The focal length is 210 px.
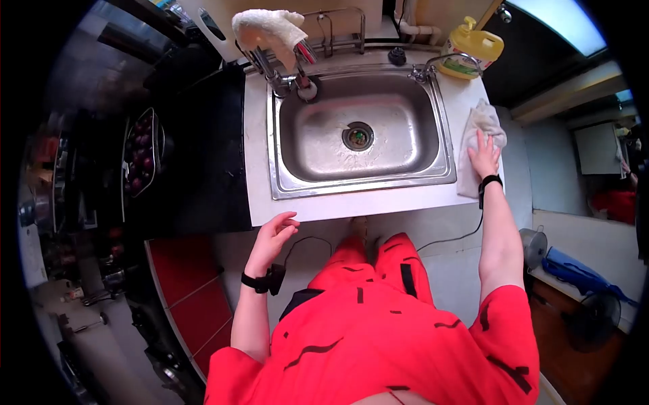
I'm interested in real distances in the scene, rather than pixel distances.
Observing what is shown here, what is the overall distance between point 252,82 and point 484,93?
756 mm

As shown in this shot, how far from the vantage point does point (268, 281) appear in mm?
408

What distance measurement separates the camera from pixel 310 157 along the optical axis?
0.689 m

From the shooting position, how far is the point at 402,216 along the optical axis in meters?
1.259

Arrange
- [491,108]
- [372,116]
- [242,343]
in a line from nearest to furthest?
[242,343], [491,108], [372,116]

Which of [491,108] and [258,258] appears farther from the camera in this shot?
[491,108]

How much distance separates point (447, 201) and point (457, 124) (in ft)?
0.755

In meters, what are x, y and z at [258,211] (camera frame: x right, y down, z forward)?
(-0.220, -0.001, 0.566)

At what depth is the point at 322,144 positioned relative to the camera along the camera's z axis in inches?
27.22

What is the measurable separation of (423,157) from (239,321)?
2.250ft

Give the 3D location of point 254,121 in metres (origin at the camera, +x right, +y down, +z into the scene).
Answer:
(-0.245, -0.271, 0.549)

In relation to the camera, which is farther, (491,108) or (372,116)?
(372,116)

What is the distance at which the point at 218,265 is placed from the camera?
4.619 feet

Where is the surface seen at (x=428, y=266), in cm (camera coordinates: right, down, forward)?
(63.2, 37.3, 128.9)

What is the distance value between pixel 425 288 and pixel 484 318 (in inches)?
12.73

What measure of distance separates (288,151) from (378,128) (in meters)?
0.317

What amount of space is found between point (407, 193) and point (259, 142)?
441 millimetres

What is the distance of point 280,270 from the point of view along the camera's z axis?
17.20 inches

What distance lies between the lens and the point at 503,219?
0.310 meters

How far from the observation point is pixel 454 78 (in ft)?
1.583

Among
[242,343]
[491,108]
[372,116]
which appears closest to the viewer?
[242,343]

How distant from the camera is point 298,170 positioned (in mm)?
640
